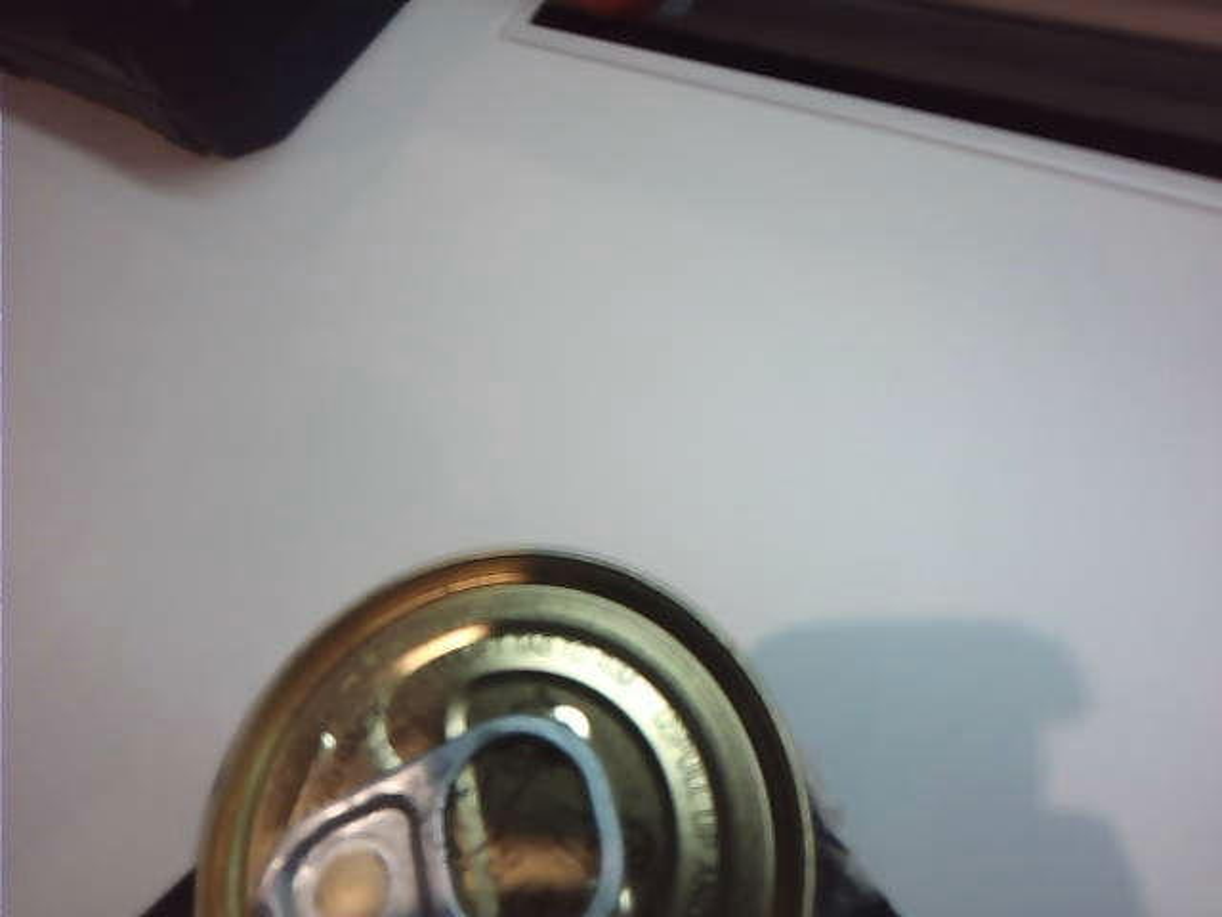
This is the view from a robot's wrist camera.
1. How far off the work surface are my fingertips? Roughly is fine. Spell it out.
twenty-one centimetres
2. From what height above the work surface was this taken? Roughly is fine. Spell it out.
thirty centimetres
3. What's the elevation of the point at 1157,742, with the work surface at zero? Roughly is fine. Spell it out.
zero centimetres
